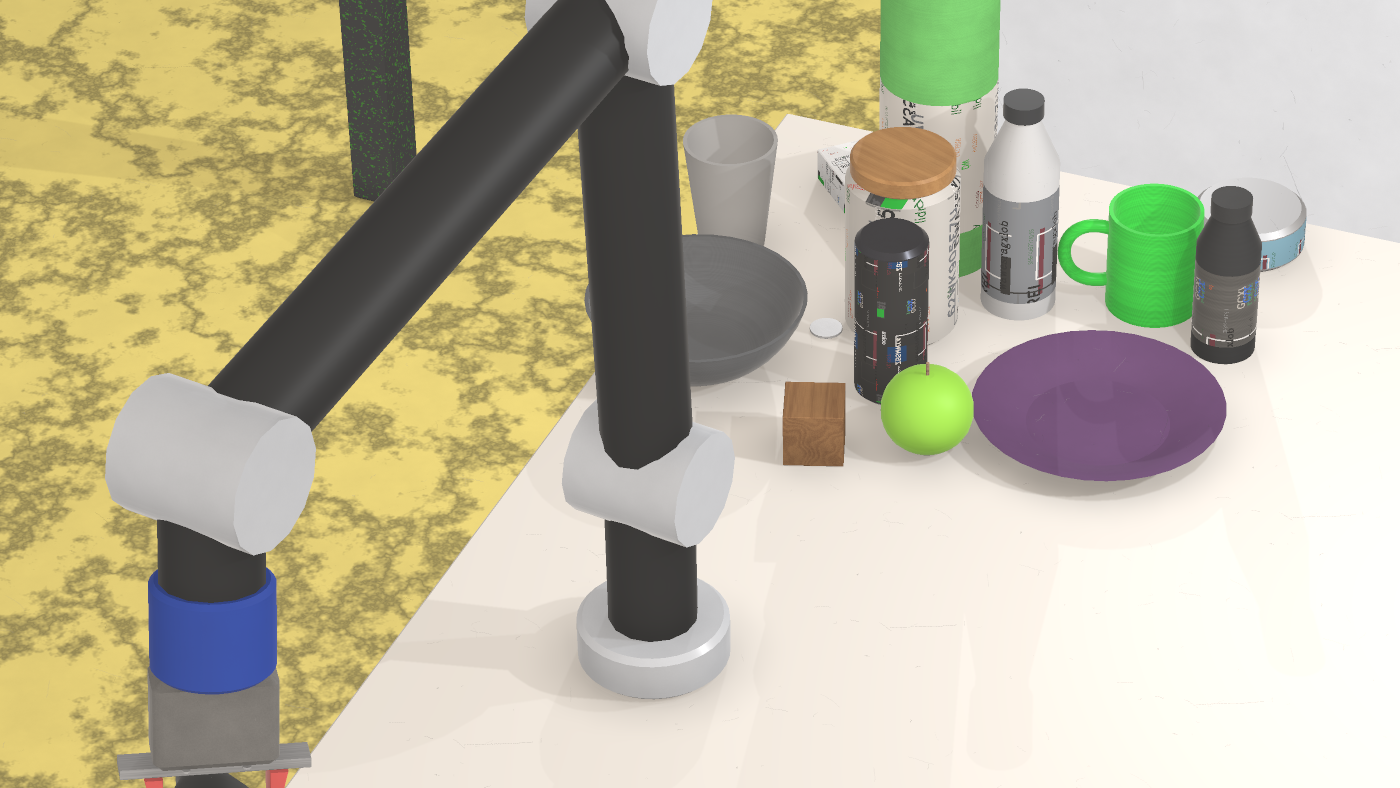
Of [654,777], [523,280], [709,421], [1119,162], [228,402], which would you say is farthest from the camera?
[523,280]

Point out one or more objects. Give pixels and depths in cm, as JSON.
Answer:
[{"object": "bottle", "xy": [1226, 280], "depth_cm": 315.2}, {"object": "coin", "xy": [826, 328], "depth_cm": 323.8}]

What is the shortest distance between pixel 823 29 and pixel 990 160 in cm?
192.5

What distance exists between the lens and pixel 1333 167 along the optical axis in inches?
146.71

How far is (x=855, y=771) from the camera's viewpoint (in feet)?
9.317

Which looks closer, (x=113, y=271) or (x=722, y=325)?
(x=722, y=325)

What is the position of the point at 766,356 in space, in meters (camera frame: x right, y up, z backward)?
(0.048, 0.027, -3.148)

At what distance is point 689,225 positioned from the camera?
476.8cm

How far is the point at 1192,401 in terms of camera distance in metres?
3.140

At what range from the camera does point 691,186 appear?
3294 millimetres

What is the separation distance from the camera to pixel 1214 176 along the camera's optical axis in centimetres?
378.0

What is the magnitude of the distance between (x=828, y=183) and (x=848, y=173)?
21.1 cm

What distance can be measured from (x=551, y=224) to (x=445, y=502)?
1.655 ft

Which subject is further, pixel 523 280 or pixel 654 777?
pixel 523 280

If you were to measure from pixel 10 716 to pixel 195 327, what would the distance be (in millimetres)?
643

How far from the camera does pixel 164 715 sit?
2419 millimetres

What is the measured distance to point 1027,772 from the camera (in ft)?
9.305

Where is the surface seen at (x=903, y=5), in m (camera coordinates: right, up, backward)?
(0.148, 0.282, -3.162)
